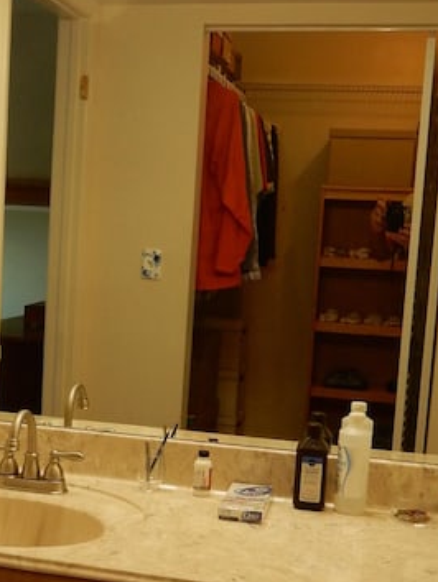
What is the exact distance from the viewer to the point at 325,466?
199 cm

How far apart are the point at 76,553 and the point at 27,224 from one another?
0.88 m

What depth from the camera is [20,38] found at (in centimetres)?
222

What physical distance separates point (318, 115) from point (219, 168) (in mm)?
238

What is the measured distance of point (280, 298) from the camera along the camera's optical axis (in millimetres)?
2137

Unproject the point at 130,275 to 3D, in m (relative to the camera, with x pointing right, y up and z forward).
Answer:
(-0.20, 0.03, 2.22)

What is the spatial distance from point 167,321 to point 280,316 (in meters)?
0.26

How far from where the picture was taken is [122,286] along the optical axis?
222 cm

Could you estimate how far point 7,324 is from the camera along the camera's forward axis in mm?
2256

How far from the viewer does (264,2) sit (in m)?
2.12

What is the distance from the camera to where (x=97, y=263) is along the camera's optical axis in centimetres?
223

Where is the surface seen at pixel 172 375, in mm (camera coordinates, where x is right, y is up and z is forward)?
(-107, -193, 2188)

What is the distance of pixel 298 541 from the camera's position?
5.87 ft

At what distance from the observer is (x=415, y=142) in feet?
6.82

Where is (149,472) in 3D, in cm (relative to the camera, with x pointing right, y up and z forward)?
(-15, -40, 210)

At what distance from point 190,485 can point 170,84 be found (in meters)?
0.89

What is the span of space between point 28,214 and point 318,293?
27.2 inches

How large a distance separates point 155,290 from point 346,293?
16.8 inches
